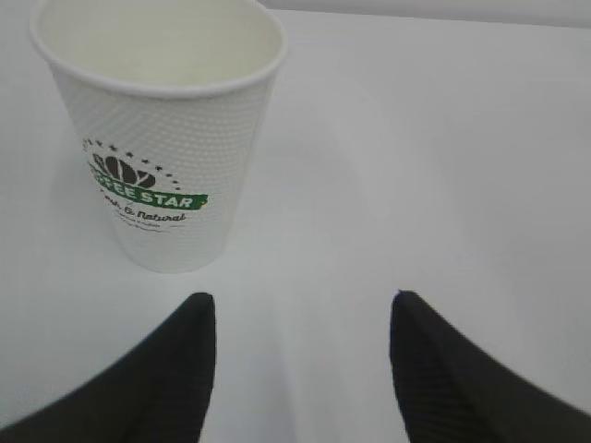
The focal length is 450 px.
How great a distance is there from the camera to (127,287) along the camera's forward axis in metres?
0.215

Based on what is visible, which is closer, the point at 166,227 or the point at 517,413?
the point at 517,413

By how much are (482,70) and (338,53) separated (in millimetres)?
139

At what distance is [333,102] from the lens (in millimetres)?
355

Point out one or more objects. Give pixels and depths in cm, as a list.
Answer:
- paper cup [163, 138]: 15.2 cm

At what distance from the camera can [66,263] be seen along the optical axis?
8.62 inches

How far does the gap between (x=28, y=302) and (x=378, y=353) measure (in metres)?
0.158

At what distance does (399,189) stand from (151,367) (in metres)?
0.235

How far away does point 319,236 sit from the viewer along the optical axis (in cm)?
25.5

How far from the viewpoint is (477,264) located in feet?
0.847

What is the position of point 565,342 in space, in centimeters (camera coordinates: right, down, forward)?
(13.5, 6.8, 22.9)

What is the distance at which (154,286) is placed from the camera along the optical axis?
8.58 inches

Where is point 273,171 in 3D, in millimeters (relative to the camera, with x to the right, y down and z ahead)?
(-14, -22, 288)

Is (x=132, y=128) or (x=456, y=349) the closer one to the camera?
(x=456, y=349)

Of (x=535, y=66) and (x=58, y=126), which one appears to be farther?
(x=535, y=66)

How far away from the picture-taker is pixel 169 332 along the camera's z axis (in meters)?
0.095

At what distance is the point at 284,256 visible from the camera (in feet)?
0.795

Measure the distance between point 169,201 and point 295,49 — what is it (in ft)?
0.884
